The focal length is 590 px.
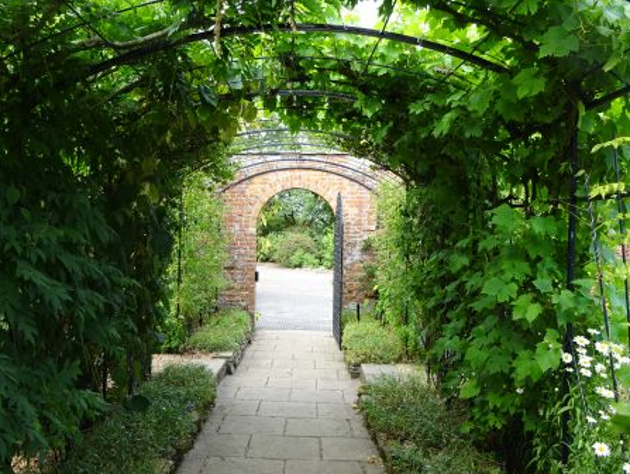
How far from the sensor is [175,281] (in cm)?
714

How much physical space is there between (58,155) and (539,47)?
2056 millimetres

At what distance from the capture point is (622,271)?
2199 mm

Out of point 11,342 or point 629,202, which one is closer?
point 11,342

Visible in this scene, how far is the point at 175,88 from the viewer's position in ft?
10.5

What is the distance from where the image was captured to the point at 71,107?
2562 mm

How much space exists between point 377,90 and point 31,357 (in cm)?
262

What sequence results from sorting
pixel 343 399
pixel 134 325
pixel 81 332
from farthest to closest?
1. pixel 343 399
2. pixel 134 325
3. pixel 81 332

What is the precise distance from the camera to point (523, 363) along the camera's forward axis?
2706 millimetres

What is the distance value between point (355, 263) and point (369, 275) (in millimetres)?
309

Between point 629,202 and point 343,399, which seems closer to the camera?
point 629,202

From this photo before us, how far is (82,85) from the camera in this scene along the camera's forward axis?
2759 millimetres

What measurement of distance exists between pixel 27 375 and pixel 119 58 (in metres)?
1.46

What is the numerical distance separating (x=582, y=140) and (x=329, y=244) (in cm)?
1995

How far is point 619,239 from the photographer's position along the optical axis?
2.51 m

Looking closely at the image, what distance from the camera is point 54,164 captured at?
245cm

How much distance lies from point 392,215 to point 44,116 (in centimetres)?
468

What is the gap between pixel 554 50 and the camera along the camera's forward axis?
7.30ft

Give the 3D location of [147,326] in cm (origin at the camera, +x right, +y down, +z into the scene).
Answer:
(-114, 61, 395)

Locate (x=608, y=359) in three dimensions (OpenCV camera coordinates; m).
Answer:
(1.15, 0.48, 2.41)

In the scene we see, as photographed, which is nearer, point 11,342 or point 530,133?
point 11,342

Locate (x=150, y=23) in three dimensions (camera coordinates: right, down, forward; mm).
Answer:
(-804, -1041, 2837)

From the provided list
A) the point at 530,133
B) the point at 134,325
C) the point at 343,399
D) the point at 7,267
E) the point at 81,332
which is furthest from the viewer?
the point at 343,399
